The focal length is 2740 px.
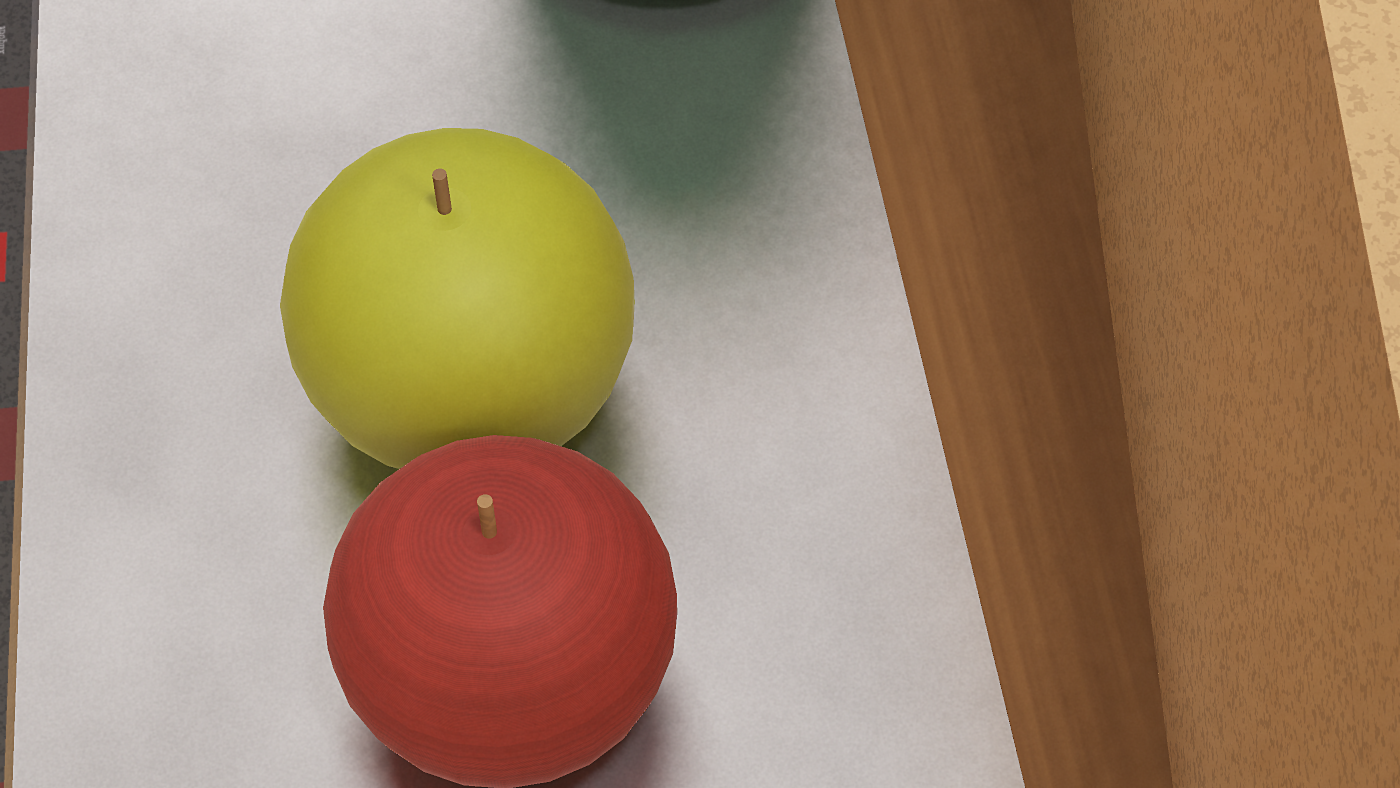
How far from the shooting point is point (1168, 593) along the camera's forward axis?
0.481 m

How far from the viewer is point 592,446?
521 mm

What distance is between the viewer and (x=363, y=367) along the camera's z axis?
0.476 meters

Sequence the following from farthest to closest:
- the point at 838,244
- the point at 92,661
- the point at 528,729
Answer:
the point at 838,244
the point at 92,661
the point at 528,729

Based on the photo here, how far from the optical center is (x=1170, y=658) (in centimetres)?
48.1

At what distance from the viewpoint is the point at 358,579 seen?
1.484 ft

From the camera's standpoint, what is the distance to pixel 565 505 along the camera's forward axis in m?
0.452

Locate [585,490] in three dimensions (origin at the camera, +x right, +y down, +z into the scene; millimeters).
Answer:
(-19, 16, 457)

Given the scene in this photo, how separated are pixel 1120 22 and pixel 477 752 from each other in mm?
184

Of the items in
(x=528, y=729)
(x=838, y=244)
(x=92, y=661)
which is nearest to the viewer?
(x=528, y=729)

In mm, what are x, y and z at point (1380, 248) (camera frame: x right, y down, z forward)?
(84, -18, 336)

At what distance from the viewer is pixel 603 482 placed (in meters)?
0.462

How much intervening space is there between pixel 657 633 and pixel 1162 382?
0.101m

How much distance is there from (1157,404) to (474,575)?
12.8 centimetres

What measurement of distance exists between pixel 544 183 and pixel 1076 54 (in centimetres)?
13.9

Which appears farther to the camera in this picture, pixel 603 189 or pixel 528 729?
pixel 603 189

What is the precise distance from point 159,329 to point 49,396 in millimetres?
25

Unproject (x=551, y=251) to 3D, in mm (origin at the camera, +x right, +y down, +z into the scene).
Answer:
(-26, -25, 478)

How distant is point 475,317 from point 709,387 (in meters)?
0.070

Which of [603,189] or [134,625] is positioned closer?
[134,625]

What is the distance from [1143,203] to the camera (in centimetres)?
49.5

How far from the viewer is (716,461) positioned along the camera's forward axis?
1.701ft
